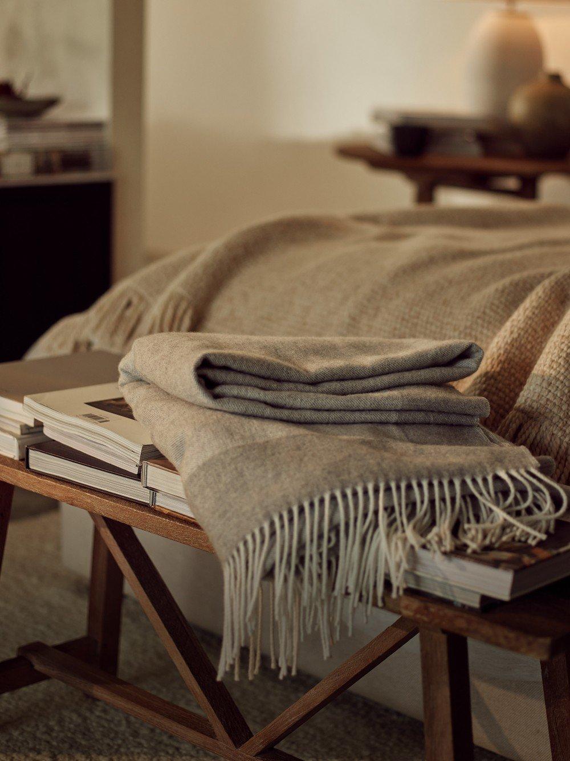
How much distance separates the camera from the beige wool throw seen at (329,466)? 199 centimetres
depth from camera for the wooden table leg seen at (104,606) 281 centimetres
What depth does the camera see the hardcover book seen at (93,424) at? 225 centimetres
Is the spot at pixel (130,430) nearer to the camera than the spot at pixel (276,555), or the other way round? the spot at pixel (276,555)
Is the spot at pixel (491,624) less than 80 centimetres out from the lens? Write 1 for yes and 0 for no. 0
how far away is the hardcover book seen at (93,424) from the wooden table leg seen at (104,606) 65 centimetres
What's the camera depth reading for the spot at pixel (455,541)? 196 centimetres
